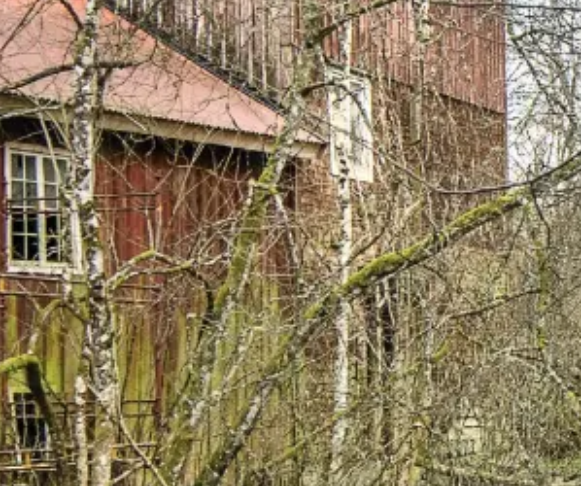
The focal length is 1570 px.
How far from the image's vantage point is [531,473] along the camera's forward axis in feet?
39.8

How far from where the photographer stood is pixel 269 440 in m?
13.4

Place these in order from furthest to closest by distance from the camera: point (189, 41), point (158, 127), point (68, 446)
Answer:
point (189, 41)
point (158, 127)
point (68, 446)

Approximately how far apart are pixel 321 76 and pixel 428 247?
309 cm

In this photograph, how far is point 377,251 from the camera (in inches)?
565

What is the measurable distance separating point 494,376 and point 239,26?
6856 mm

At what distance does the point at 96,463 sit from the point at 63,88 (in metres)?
3.85

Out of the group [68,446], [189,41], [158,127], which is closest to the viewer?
[68,446]

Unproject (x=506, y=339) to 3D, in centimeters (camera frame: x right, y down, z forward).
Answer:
(172, 77, 1243)

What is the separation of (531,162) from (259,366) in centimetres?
390

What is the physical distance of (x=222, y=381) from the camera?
12.7 metres

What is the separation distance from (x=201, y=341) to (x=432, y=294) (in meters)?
1.95

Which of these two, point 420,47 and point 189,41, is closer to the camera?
point 420,47

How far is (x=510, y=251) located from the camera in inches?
484

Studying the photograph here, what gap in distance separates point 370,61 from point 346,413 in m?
4.70

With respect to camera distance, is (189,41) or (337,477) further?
(189,41)

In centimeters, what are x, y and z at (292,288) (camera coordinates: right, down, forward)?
(2, 43, 1476)

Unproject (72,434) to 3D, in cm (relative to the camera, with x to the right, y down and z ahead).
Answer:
(-167, 148, 1237)

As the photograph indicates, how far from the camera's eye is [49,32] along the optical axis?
14.9 m

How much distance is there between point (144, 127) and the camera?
13907 mm

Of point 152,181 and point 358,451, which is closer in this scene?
point 358,451

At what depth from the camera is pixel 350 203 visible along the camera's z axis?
14629mm

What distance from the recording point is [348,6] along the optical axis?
12.9 m
